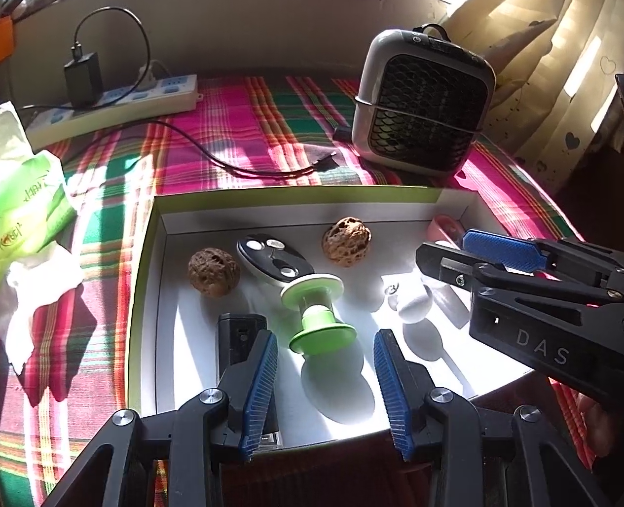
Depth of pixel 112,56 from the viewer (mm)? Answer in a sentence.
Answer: Pixel 112,56 appears at a camera distance of 339 mm.
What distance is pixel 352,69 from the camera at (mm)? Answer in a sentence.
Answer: The depth of pixel 352,69 is 486 mm.
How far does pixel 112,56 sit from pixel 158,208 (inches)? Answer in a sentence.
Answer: Going straight from pixel 158,208 to pixel 112,56 covers 16.3 in.
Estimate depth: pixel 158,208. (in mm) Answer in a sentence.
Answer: Pixel 158,208 appears at a camera distance of 172 mm.
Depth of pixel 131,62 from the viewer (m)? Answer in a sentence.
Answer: From the viewpoint of this photo, pixel 131,62 is 0.363 m away.
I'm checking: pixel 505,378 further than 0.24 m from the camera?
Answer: No
